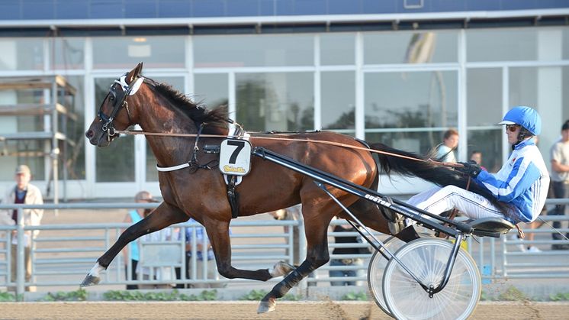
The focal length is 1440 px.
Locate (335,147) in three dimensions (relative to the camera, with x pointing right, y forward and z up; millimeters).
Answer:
(405, 11336, 102)

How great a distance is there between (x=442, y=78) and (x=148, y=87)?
584 inches

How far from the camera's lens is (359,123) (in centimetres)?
2577

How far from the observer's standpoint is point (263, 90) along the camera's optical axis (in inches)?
1023

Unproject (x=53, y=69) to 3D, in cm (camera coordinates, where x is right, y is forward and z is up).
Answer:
(-414, 2580, 162)

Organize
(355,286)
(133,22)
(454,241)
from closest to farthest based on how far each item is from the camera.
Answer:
(454,241)
(355,286)
(133,22)

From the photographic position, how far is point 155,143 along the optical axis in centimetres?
1140

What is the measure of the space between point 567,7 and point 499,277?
11.8 metres

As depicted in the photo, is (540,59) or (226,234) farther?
(540,59)

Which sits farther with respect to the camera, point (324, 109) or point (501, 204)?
point (324, 109)

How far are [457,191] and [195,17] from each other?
47.9 feet

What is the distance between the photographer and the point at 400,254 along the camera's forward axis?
10.7 m

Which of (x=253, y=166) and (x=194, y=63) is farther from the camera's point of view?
(x=194, y=63)

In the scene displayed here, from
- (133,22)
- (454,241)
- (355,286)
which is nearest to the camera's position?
(454,241)

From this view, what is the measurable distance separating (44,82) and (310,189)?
15.1 metres

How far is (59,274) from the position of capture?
1485 centimetres

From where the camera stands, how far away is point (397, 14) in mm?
24812

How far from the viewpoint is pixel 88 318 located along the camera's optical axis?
494 inches

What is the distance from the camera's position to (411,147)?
25859 millimetres

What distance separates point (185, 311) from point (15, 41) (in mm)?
13408

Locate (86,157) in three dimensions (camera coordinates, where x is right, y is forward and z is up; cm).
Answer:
(-354, 2577, 4)

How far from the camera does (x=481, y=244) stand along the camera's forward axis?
47.7 ft

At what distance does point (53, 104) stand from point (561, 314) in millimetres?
14257
